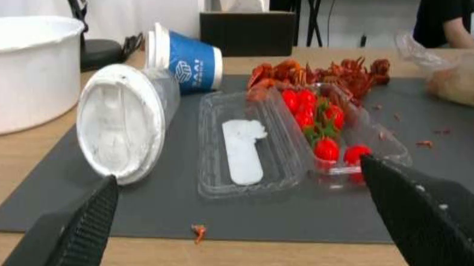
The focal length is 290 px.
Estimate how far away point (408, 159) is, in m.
0.28
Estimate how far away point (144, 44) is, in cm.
76.9
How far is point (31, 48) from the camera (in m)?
0.36
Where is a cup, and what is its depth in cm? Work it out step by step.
Pixel: (127, 104)
Edge pixels: (78, 102), (164, 135)
Apparent span = sqrt((164 - 78)^2 + (135 - 102)^2) = 92 px
Real span: about 8.5 cm
Depth = focal length * real span / apparent span = 290 * 8.5 / 92 = 26.8 cm
